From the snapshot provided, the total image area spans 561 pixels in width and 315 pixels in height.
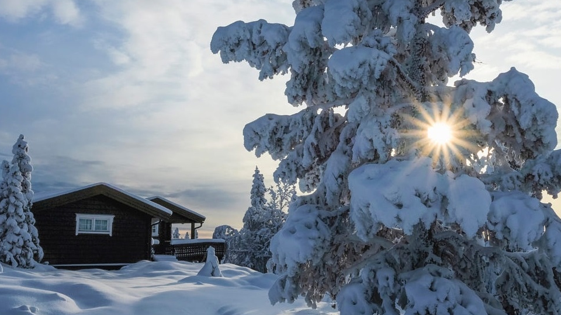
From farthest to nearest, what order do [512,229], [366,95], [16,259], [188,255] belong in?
[188,255], [16,259], [366,95], [512,229]

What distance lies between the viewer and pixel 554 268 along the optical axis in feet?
23.8

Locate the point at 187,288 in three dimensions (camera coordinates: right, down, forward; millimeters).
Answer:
(-2912, 4132, 17095)

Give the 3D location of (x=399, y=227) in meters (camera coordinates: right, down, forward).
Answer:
(1.47, 0.84, 6.30)

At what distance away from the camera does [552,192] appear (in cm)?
729

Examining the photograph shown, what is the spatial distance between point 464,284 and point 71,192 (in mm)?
24877

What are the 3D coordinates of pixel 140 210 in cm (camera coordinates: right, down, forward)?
(-800, 297, 3046)

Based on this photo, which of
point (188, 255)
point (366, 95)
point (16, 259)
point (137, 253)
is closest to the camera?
point (366, 95)

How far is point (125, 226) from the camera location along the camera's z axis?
30.4 m

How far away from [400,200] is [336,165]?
206cm

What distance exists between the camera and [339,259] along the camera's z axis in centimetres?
857

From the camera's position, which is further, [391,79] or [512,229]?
[391,79]

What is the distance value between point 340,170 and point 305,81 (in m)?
1.60

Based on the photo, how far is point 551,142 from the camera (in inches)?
275

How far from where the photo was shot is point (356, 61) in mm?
6952

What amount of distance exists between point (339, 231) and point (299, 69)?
2663 mm

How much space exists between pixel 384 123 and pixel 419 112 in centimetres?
95

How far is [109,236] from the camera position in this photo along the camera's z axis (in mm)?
29840

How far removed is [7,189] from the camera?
2502 centimetres

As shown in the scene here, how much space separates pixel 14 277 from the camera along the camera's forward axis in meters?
17.8

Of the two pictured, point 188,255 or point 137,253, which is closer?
point 137,253

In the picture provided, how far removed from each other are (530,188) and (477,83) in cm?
171
